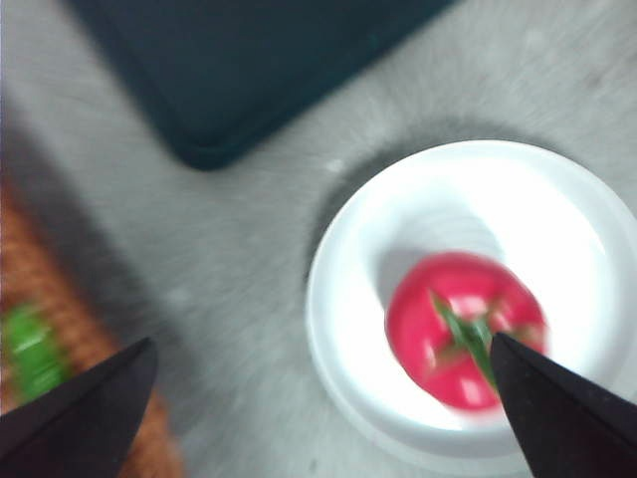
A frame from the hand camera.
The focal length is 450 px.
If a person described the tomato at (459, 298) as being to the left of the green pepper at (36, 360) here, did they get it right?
No.
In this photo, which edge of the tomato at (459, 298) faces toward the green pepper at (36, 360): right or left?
Left.
